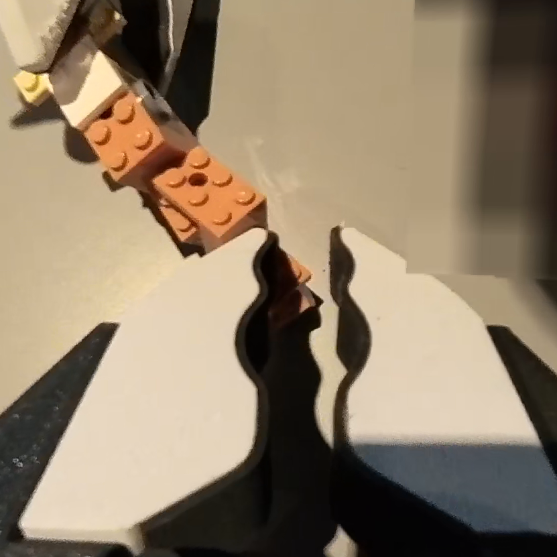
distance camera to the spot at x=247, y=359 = 4 inches
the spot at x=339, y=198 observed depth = 7 inches
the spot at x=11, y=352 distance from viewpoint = 6 inches
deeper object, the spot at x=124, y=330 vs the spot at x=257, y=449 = The spot at x=124, y=330
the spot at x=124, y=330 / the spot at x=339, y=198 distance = 4 inches
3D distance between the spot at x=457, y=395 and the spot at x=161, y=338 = 2 inches
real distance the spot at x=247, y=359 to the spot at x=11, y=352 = 4 inches
